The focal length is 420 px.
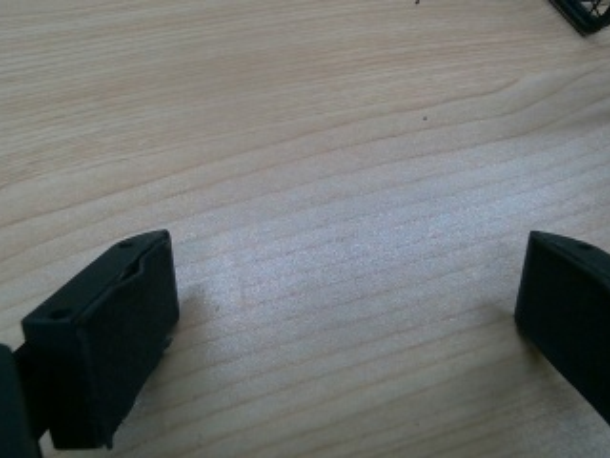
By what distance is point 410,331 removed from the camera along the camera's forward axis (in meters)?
0.099

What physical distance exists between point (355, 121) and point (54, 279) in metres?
0.096

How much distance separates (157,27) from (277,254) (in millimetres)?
102

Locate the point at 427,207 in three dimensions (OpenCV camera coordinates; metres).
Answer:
(0.034, -0.006, 0.116)

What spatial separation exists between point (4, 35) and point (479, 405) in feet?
0.632

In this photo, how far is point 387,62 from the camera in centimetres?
14.3

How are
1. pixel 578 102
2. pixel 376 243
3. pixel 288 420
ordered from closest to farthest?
pixel 288 420 < pixel 376 243 < pixel 578 102

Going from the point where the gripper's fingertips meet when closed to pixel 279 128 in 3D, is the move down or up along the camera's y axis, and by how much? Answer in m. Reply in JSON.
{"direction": "up", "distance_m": 0.039}

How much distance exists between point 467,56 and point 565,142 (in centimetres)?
4.4

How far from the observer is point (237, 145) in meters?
0.126

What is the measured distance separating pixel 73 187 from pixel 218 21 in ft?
0.265

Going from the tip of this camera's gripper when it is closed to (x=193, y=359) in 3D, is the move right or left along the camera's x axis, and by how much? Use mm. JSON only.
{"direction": "left", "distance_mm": 36}

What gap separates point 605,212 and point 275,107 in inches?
3.98

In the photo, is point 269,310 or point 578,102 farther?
point 578,102

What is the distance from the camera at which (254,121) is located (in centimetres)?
13.0

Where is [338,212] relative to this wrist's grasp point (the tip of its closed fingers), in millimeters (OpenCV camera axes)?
(0, -12, 1)

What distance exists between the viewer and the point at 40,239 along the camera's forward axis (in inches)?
4.36

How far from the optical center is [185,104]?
13.3cm

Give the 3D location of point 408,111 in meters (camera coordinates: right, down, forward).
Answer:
(0.033, -0.038, 0.132)

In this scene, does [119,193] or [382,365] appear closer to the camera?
[382,365]

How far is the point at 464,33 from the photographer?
0.491 ft

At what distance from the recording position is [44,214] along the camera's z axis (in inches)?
4.50

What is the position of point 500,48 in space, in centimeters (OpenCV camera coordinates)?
(6.9, -6.4, 14.6)

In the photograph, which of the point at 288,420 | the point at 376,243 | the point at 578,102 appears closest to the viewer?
the point at 288,420

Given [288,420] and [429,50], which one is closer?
[288,420]

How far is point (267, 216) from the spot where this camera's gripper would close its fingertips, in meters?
0.023

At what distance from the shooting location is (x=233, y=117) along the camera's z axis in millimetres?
131
